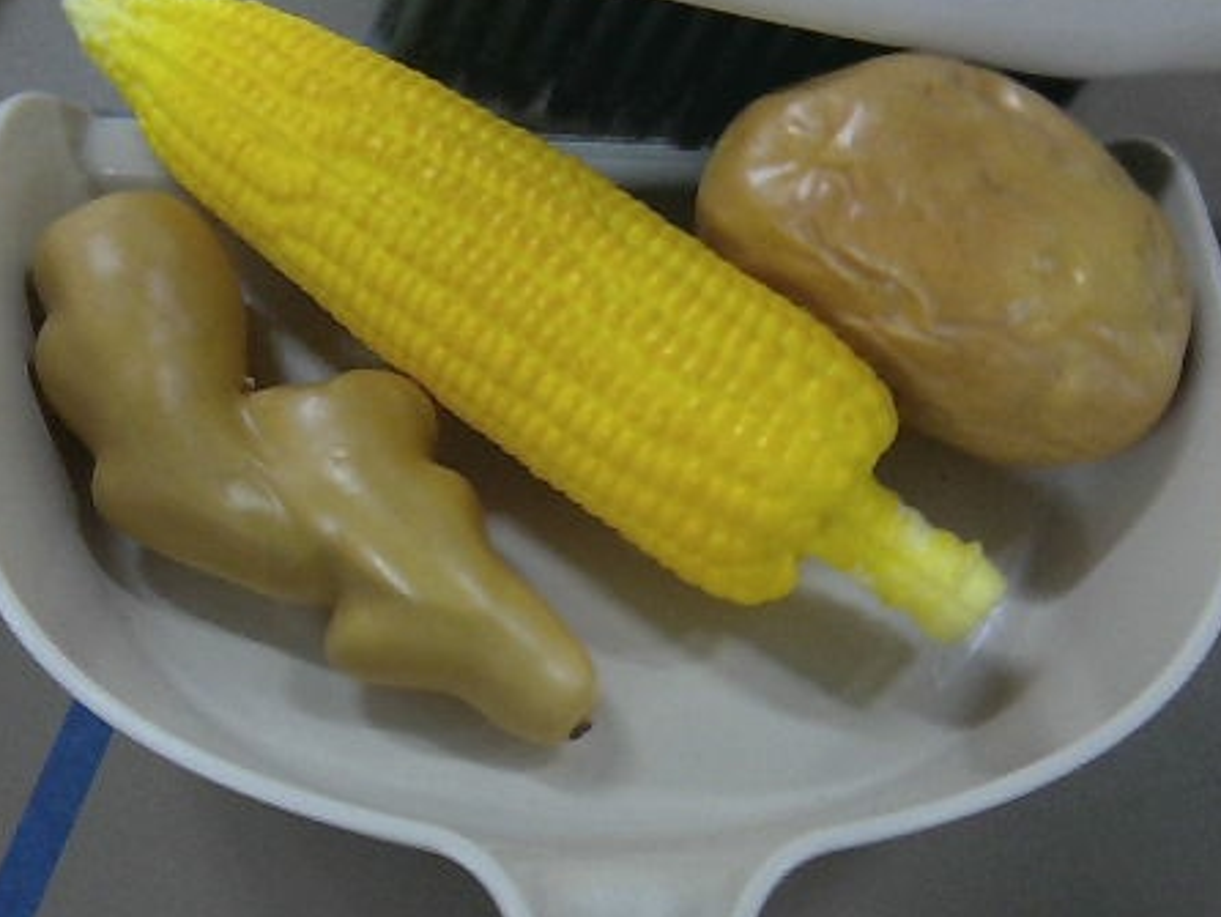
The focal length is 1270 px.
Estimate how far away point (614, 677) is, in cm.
22.7
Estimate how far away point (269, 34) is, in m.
0.22
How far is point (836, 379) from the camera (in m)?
0.20
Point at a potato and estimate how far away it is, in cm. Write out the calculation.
Pixel: (915, 195)
Edges: (791, 88), (1153, 423)
Size in pixels = sqrt((1153 - 791)^2 + (423 - 88)^2) = 493 px
Actual size ≈ 7.9 cm
Distance = focal length * actual size / size in pixels = 1270 * 7.9 / 493 = 20.4 cm
